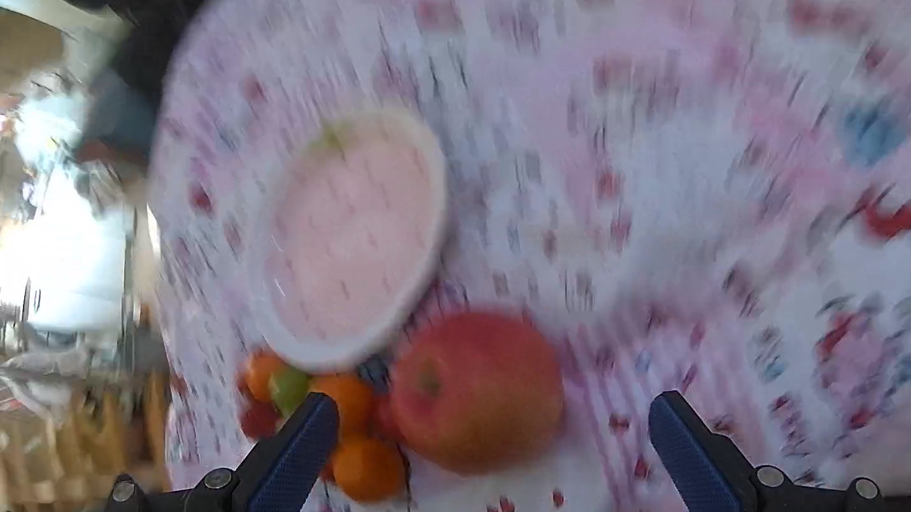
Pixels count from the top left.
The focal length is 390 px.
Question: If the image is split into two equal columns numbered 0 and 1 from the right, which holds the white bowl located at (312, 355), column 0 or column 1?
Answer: column 1

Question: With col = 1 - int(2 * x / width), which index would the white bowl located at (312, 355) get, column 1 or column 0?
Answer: column 1

